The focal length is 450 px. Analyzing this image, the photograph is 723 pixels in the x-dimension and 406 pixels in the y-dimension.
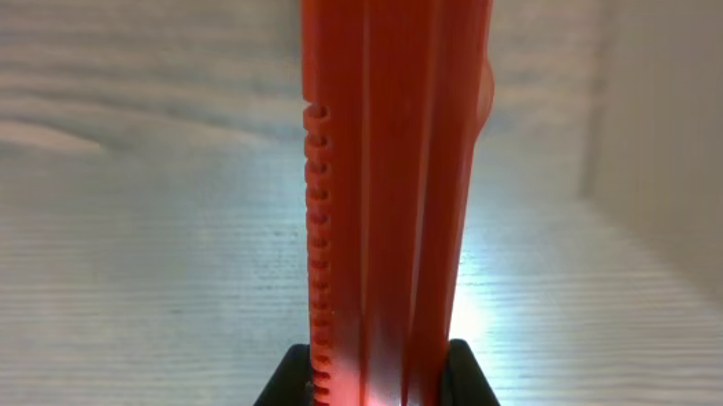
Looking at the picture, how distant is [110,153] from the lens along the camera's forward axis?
0.204 m

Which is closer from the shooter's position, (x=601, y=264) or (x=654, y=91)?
(x=654, y=91)

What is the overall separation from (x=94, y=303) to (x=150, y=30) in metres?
0.143

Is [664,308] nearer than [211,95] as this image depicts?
No

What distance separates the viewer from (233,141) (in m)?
0.203

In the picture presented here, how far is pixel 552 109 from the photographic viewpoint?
201 millimetres

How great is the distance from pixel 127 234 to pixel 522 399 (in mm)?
239

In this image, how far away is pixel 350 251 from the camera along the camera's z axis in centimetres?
6.8

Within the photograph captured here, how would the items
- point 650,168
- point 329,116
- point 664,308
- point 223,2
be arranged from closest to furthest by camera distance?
point 329,116 < point 223,2 < point 650,168 < point 664,308

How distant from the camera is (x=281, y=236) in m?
0.221

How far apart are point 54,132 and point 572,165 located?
238 mm

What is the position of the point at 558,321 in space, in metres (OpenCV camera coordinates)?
(0.109, 0.066, 0.244)

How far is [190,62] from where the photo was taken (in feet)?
0.626

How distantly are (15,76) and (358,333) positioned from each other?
20.3 centimetres

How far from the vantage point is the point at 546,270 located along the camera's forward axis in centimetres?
23.2

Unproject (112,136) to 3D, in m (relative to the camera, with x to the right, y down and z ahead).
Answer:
(-0.112, -0.030, 0.201)

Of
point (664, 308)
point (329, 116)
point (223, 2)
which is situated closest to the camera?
point (329, 116)

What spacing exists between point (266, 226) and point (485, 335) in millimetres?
133

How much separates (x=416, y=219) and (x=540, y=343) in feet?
0.719

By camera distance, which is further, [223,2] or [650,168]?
[650,168]

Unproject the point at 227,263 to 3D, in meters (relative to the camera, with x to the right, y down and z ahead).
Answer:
(-0.067, 0.031, 0.226)

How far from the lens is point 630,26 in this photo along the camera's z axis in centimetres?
18.9

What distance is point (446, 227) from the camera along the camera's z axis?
0.066 meters
